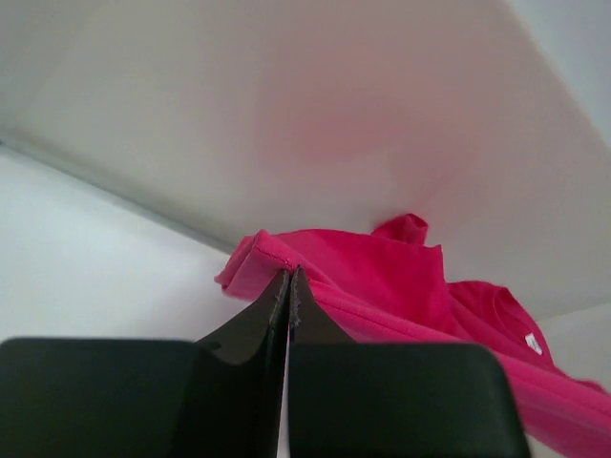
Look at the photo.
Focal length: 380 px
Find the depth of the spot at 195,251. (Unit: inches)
approximately 25 in
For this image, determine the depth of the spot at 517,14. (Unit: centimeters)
approximately 34 cm
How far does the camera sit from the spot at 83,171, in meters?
approximately 0.56 m
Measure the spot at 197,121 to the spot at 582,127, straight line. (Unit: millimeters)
approximately 464 mm
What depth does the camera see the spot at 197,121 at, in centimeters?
approximately 47 cm
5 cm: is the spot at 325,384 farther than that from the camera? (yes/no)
no
